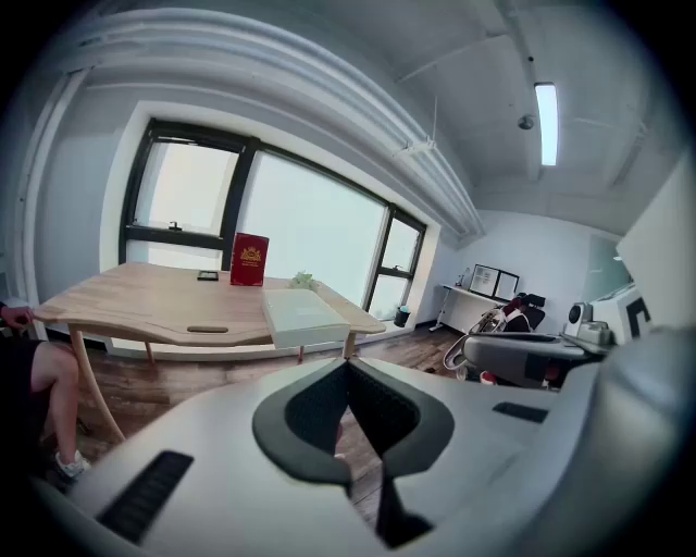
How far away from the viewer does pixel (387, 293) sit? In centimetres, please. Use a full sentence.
In this image, the depth of pixel (387, 293) is roughly 245.4 centimetres.
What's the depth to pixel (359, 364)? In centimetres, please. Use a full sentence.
Relative to the camera, pixel (359, 364) sits at a depth of 9.7 centimetres.
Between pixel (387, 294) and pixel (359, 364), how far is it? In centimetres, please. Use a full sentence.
Pixel (359, 364) and pixel (387, 294) sit about 244.8 centimetres from each other.
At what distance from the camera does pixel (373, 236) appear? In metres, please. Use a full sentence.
Pixel (373, 236) lies at roughly 2.046 metres from the camera.
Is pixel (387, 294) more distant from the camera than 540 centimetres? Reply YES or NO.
NO
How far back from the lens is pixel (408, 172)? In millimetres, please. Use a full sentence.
The distance from the camera to pixel (408, 172) is 1532 millimetres.
